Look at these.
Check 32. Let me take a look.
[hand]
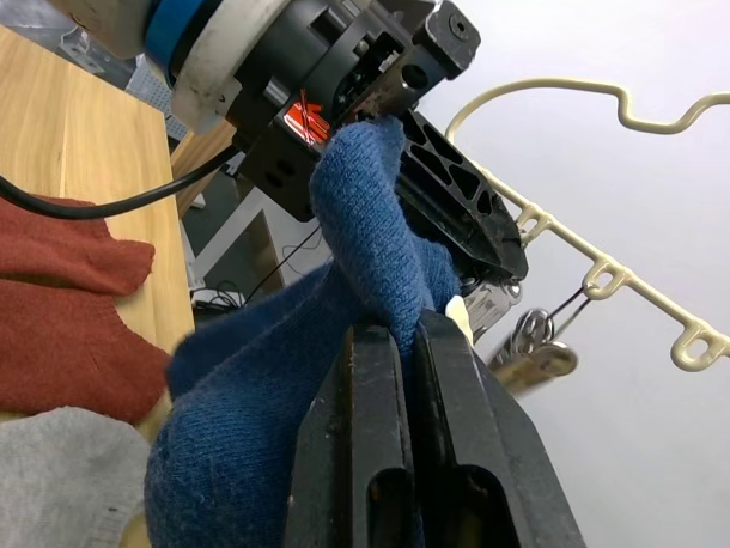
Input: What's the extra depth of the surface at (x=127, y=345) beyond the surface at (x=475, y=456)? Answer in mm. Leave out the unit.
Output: 238
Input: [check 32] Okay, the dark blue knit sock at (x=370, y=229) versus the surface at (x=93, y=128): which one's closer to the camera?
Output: dark blue knit sock at (x=370, y=229)
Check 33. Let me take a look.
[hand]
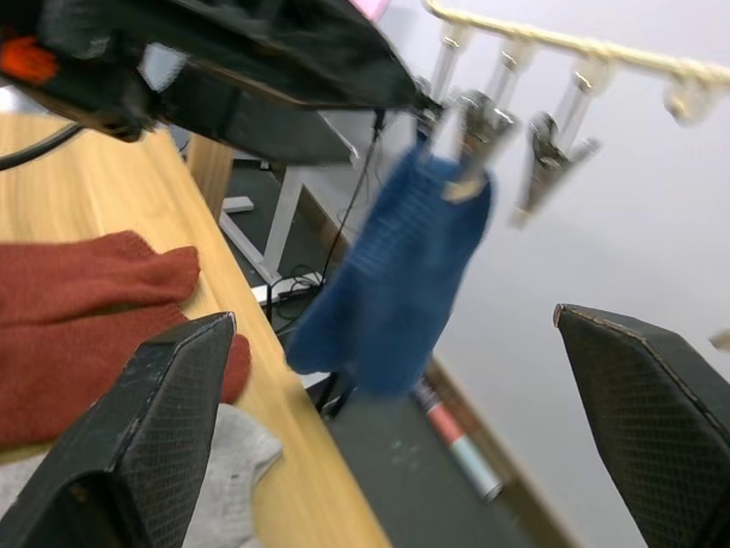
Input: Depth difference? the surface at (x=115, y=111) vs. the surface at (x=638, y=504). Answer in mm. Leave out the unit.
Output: 42
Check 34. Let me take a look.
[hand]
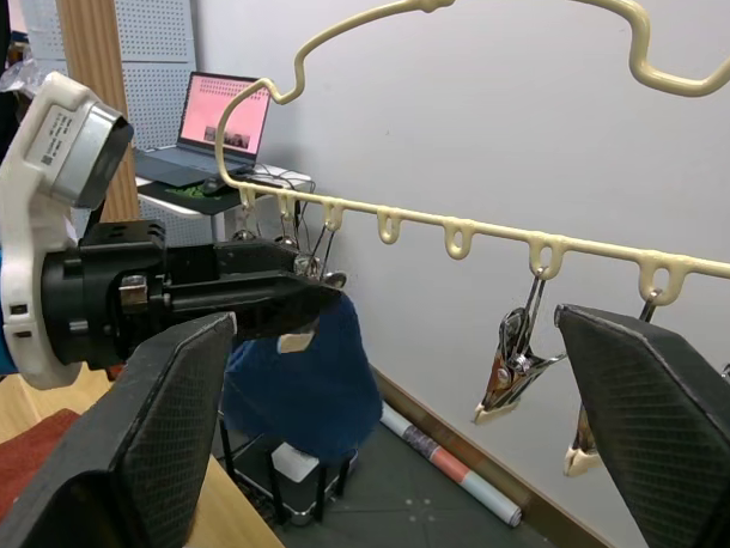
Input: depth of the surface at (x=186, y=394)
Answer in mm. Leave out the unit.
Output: 75
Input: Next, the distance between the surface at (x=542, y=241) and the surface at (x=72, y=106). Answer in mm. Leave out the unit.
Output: 174
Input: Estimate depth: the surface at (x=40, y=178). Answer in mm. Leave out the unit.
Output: 160
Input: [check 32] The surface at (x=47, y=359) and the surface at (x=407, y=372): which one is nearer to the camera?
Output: surface at (x=407, y=372)
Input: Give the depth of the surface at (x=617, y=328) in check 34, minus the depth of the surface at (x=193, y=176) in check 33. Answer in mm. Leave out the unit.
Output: -420
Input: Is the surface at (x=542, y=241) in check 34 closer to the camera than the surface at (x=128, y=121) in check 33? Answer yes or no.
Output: No.
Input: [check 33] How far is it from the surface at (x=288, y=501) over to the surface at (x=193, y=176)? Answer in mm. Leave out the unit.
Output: 366
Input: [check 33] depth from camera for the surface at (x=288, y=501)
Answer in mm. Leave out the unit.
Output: 266
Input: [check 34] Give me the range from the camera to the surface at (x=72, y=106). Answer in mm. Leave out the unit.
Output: 157
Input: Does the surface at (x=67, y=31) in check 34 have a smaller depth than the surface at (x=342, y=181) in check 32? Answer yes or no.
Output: No.
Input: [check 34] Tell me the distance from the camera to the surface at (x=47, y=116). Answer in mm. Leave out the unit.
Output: 156
